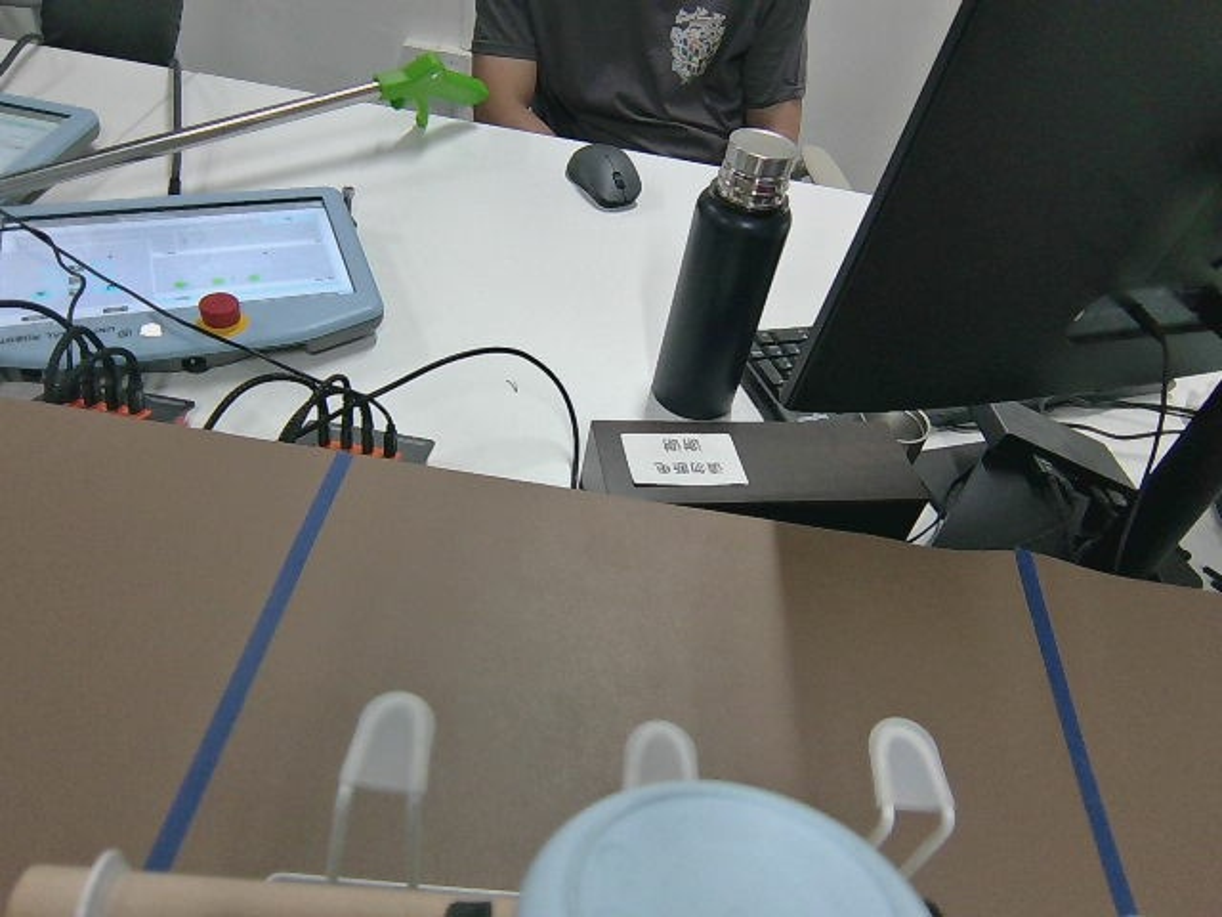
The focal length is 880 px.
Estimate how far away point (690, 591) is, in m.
0.470
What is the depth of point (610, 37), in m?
1.217
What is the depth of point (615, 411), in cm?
73.0
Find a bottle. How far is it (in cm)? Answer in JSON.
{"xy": [715, 287], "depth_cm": 65.1}
